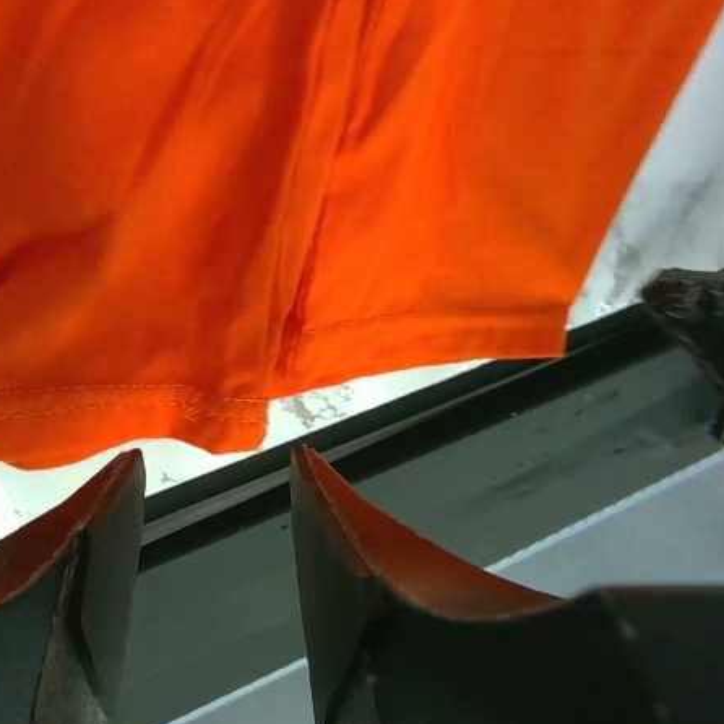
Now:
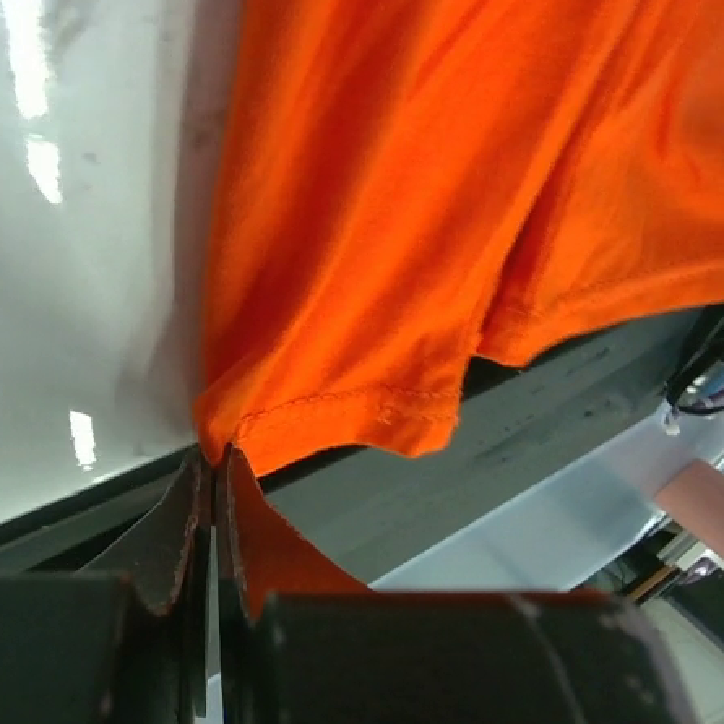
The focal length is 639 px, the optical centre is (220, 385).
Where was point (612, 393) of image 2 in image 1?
[643, 432]
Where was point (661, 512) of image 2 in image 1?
out of view
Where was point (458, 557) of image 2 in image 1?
hidden
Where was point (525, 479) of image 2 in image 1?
[567, 512]
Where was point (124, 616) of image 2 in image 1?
on the gripper
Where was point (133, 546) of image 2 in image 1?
on the gripper
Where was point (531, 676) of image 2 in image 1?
on the gripper
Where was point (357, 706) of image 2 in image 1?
on the gripper
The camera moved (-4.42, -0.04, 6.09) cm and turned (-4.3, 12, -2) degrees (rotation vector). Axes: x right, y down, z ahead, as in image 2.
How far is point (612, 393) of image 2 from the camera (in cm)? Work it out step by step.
Same point in image 1: (643, 432)
Lens distortion: small
Without the rotation = (643, 432) rotated by (4.3, -12, 2) degrees = (470, 392)
Parallax in x = 470 - 612 = -142 px
Pixels from centre = 470 - 220 = 250 px
Depth = (focal length · move right - pixels from centre · move ahead) / parallax = (639 · (-4.42) - 250 · 6.09) / (-142) = (-2824.38 - 1522.5) / (-142) = -4346.88 / (-142) = 30.6 cm
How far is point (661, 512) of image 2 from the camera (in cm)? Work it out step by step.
Same point in image 1: out of view, so can't triangulate
Depth by eye ≈ 76.9 cm
